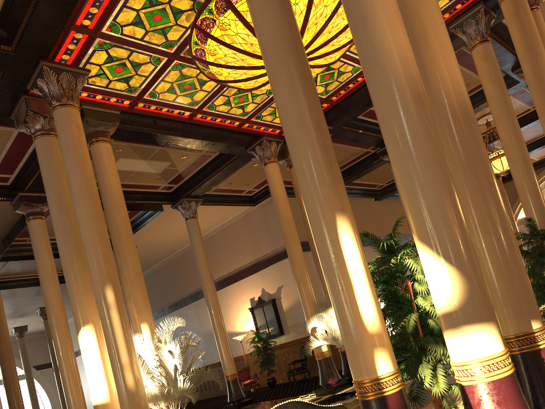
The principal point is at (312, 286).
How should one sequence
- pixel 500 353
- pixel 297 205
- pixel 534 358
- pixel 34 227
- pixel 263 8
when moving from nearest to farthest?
1. pixel 500 353
2. pixel 534 358
3. pixel 263 8
4. pixel 34 227
5. pixel 297 205

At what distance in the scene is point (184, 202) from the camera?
12.6 m

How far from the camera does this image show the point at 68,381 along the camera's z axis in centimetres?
948

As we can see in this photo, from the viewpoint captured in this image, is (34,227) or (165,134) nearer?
(165,134)

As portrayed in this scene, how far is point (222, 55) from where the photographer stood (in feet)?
23.2

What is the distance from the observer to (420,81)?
9.99 ft

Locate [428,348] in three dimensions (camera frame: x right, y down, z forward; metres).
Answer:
(0.98, 0.50, 3.76)

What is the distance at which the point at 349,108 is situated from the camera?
10.4m

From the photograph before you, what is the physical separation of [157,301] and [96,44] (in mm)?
15567

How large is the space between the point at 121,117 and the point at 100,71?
1247 mm

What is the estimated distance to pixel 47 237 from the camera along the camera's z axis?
9.94 metres

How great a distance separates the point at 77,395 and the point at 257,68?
7.20 meters

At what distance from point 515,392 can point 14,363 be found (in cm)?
1339

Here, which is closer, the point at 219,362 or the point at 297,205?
the point at 297,205

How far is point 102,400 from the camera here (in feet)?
21.5

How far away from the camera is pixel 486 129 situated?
14.2 meters

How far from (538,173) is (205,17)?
804 inches

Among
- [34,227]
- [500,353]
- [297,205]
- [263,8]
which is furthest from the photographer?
[297,205]

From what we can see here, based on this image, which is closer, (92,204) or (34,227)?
(92,204)

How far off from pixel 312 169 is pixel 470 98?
413 inches

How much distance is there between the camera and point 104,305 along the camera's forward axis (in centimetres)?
612

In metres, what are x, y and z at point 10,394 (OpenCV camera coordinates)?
(-7.83, 2.84, 12.19)

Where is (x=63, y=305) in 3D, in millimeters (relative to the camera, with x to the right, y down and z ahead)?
(-5205, 390, 9806)
